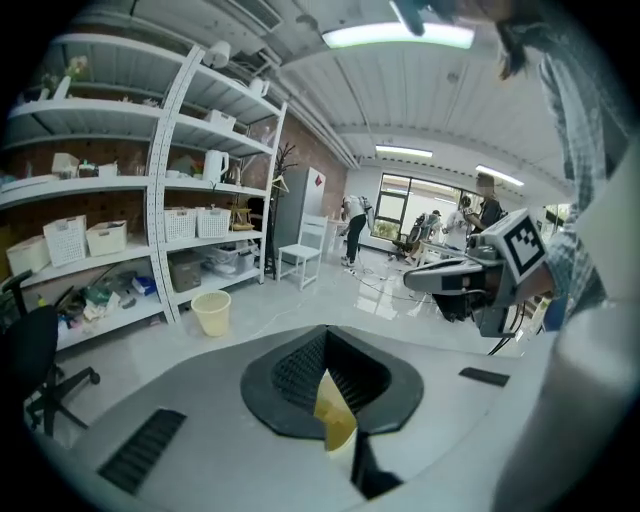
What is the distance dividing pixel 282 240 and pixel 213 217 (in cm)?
145.9

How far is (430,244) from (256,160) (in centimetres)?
263.2

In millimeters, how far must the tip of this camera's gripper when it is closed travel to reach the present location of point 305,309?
1404

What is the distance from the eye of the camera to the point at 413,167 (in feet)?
12.421

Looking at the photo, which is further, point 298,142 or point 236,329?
point 298,142

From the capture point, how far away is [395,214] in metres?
4.584

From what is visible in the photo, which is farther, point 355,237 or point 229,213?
point 355,237

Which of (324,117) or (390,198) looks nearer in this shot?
(324,117)

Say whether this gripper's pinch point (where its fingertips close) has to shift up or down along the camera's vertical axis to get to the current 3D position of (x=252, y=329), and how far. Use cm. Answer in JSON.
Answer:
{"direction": "down", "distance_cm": 52.0}

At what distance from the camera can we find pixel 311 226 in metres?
1.940

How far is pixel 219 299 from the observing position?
986mm

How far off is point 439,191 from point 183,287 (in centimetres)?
602.0

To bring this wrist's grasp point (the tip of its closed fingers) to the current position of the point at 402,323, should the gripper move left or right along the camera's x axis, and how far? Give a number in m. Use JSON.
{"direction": "right", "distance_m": 0.829}

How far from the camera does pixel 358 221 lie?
2.764m

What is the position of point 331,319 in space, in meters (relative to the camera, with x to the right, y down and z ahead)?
(0.085, 0.595, 1.346)

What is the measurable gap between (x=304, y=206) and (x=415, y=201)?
394.5 cm

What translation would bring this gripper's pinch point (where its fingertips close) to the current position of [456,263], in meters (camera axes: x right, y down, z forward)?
(0.200, -0.041, 0.080)

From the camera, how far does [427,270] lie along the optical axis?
0.596ft

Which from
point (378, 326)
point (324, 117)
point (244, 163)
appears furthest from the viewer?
point (324, 117)

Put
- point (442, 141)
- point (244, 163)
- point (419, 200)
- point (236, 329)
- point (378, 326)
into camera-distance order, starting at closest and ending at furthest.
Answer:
1. point (236, 329)
2. point (378, 326)
3. point (244, 163)
4. point (442, 141)
5. point (419, 200)

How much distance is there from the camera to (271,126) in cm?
177.4

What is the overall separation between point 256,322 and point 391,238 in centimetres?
474.8

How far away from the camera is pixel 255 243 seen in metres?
1.643

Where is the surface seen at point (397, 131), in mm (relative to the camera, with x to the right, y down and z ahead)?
(1426, -2366, 2225)

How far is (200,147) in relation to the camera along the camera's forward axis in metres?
1.076

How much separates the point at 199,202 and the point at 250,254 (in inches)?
32.24

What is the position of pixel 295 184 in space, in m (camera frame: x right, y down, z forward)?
(-0.399, -1.060, 2.111)
